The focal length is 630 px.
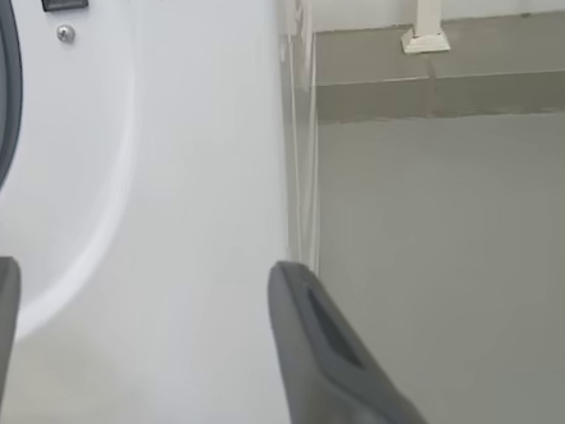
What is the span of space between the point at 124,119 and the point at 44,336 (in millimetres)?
161

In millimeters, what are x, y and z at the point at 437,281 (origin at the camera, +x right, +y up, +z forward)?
(164, -75, 755)

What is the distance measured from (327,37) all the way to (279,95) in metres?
0.840

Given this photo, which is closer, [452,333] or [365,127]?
[452,333]

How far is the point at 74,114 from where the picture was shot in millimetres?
301

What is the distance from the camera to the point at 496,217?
848 millimetres

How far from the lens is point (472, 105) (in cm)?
102.7

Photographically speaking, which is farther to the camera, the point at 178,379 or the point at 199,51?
the point at 178,379

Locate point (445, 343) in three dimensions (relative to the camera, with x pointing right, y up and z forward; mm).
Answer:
(154, -128, 679)

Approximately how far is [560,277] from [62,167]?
59.9 centimetres

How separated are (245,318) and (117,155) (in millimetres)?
114

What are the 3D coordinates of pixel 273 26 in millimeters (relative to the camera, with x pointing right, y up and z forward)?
(-3, 76, 258)

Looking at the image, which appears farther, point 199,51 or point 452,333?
point 452,333

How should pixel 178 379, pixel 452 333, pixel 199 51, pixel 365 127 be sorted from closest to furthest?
pixel 199 51 → pixel 178 379 → pixel 452 333 → pixel 365 127

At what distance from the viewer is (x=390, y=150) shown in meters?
0.989

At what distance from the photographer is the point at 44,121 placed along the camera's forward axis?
1.000 ft

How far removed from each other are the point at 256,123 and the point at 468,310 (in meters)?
0.498

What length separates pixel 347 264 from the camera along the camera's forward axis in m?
0.782

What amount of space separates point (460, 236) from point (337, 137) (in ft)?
0.926

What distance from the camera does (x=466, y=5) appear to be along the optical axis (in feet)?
3.660

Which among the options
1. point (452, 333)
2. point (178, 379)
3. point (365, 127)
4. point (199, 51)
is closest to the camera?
point (199, 51)

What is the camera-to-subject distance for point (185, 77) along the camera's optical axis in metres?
0.269

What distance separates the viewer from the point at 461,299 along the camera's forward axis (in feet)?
2.399
